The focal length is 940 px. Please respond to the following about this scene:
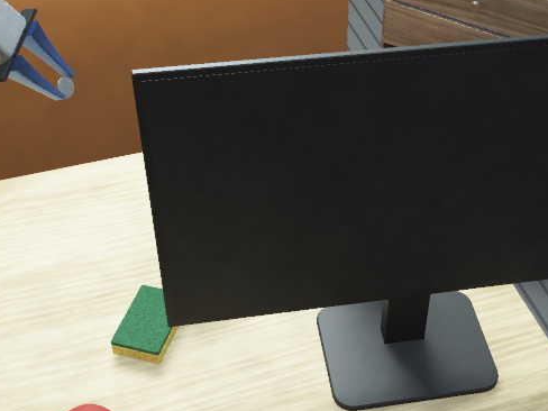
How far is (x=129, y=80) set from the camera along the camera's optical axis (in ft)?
5.900

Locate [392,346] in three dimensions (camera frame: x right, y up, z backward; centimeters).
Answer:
(15.8, -18.8, -125.4)

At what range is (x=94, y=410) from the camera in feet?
3.694

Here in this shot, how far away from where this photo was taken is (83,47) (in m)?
1.722

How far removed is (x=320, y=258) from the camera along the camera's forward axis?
1108 millimetres

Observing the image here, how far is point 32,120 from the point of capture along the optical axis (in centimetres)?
179.8

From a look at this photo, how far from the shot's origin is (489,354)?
1240mm

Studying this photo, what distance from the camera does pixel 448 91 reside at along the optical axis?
3.146ft

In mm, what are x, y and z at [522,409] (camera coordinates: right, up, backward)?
(317, -260, -1190)

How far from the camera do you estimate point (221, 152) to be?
3.196 ft

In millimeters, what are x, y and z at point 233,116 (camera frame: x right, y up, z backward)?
(-41, 90, -944)

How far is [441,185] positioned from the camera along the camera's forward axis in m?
1.052
